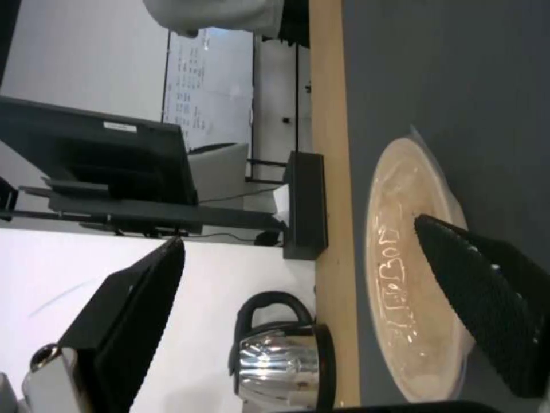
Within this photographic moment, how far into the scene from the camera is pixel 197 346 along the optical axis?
0.70 m

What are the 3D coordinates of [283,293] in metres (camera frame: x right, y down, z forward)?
(0.023, 0.163, 0.711)

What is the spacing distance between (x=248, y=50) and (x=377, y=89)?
271.8 cm

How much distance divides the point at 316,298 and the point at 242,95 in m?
2.35

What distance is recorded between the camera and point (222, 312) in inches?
28.71

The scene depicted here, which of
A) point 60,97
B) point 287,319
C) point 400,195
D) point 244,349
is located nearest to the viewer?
point 400,195

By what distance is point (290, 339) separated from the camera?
0.63 meters

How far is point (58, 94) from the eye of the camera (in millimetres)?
2645

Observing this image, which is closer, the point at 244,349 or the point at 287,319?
the point at 244,349

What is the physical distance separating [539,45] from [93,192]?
99.3 centimetres

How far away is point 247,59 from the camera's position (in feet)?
9.56

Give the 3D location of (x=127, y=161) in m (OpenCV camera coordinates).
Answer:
(-0.430, -0.104, 0.805)

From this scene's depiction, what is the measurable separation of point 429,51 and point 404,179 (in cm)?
14.7

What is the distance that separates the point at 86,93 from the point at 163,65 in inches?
30.20

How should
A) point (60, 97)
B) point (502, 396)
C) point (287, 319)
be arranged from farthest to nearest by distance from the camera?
point (60, 97) > point (287, 319) > point (502, 396)

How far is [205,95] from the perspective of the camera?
8.968ft

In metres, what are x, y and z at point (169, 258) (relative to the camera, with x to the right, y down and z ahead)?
(-0.040, 0.014, 0.105)

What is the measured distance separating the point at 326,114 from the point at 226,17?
2.495 ft

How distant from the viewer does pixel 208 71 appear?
2.78 m

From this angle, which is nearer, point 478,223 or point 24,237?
point 478,223

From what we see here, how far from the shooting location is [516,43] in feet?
0.82

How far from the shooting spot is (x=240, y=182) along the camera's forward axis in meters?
1.94

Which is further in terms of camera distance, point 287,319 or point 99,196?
point 99,196
